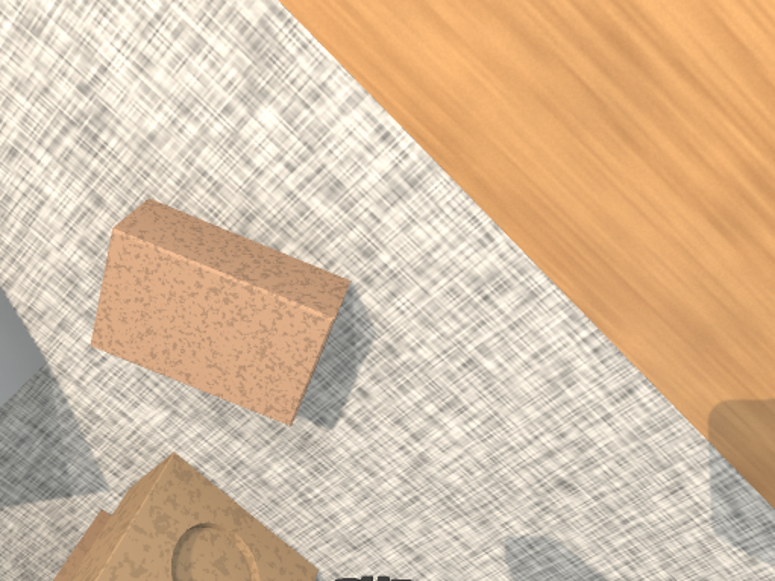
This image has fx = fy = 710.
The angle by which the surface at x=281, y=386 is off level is 0 deg.
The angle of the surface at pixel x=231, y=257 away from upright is 0 deg.
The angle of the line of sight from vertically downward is 30 deg.
